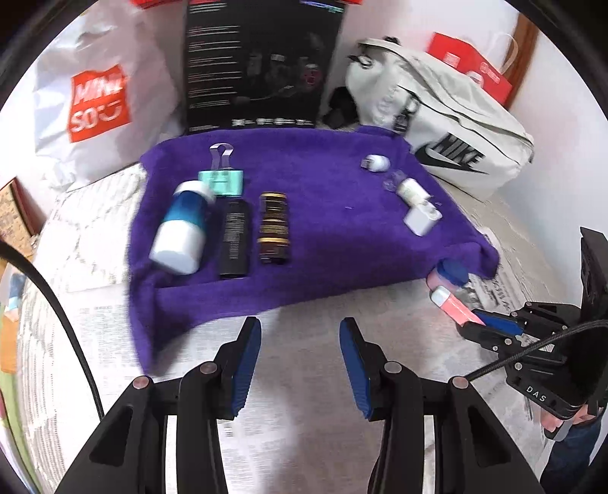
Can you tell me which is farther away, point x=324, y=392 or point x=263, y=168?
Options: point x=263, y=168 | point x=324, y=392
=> point x=263, y=168
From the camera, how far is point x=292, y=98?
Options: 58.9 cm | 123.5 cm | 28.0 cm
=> 28.0 cm
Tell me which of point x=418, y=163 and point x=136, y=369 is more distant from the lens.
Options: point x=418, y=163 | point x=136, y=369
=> point x=418, y=163
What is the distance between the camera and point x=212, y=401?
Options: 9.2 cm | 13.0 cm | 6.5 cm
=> 6.5 cm
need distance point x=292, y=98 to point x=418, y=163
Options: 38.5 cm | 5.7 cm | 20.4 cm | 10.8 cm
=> 20.4 cm
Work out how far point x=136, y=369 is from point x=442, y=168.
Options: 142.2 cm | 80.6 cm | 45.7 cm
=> 45.7 cm
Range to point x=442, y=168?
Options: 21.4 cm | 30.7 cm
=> 30.7 cm
